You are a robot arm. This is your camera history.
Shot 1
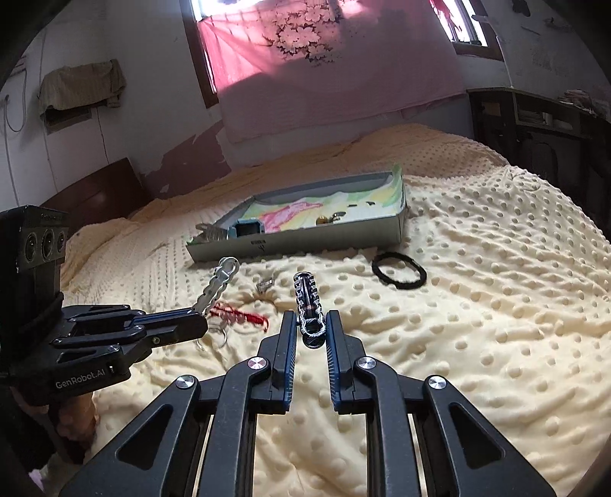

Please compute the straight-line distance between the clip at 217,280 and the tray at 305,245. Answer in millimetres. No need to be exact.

roughly 126mm

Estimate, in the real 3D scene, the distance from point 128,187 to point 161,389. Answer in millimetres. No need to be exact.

roughly 1803mm

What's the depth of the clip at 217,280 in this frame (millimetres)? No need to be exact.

roughly 176mm

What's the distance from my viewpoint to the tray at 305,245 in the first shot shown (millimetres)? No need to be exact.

roughly 276mm

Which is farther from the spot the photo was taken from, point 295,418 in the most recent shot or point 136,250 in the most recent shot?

point 136,250 in the most recent shot

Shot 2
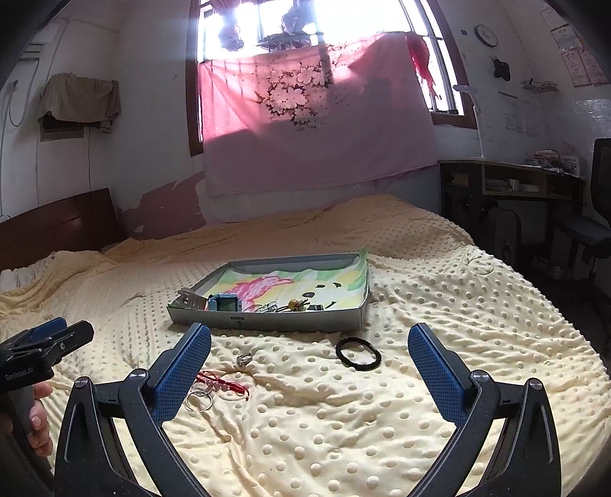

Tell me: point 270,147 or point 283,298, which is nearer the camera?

point 283,298

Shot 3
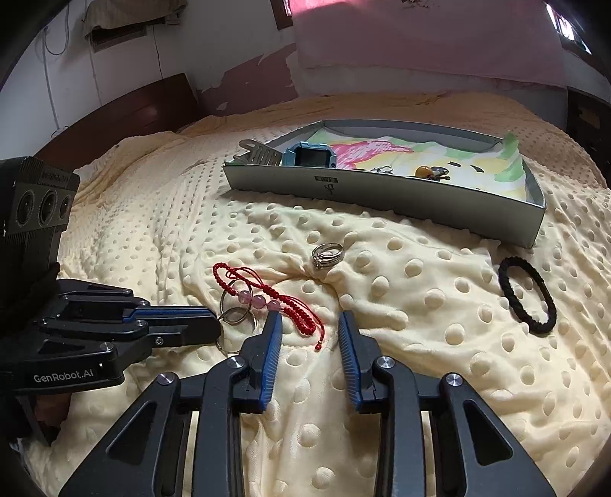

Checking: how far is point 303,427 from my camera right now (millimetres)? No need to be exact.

roughly 80mm

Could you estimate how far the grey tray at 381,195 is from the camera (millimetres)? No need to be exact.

roughly 166mm

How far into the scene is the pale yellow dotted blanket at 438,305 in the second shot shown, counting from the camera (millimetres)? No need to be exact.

roughly 295mm

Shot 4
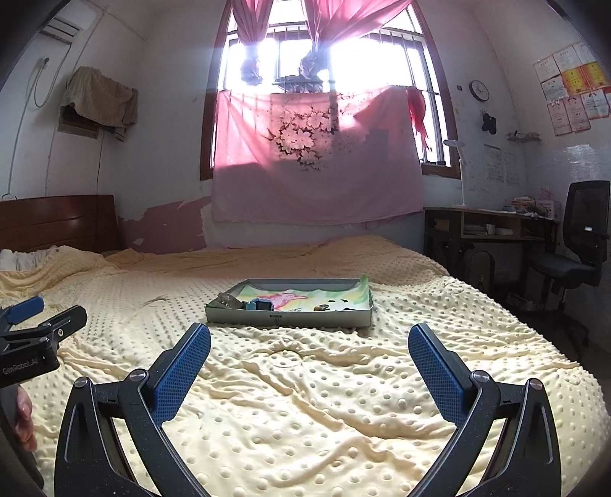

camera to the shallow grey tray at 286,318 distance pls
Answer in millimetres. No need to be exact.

roughly 421mm

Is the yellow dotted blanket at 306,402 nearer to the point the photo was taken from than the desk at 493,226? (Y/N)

Y

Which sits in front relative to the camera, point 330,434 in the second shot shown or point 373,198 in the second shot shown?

point 330,434 in the second shot shown

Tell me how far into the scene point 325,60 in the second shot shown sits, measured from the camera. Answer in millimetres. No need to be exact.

roughly 960mm

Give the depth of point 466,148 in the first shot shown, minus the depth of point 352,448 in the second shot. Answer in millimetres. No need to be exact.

325mm

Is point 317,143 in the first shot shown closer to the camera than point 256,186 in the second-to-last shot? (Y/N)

N

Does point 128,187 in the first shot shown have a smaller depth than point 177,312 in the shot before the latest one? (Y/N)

N

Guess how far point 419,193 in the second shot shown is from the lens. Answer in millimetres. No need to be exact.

roughly 1131mm

